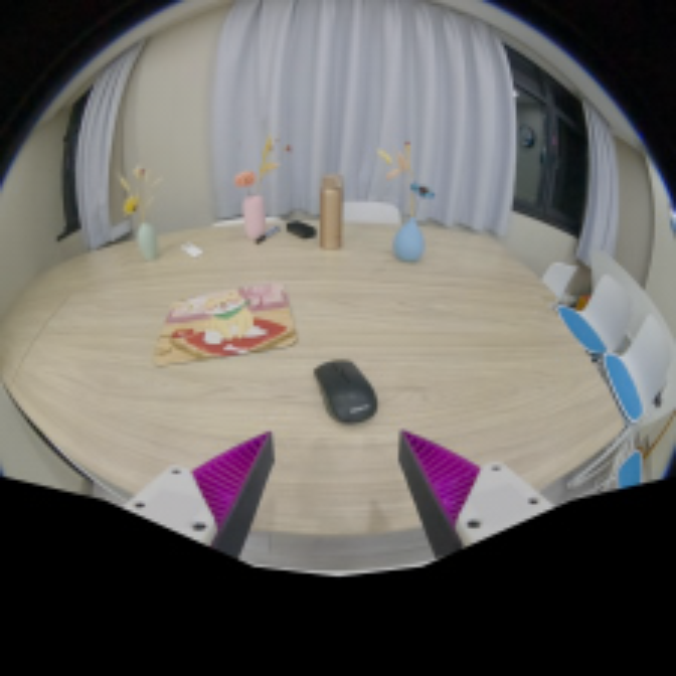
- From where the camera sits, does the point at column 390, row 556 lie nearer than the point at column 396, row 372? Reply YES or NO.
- NO
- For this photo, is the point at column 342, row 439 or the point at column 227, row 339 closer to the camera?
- The point at column 342, row 439
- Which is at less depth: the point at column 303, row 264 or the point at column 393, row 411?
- The point at column 393, row 411
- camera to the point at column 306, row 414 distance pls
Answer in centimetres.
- 32.3 centimetres
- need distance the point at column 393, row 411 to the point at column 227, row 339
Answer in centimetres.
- 28.9 centimetres
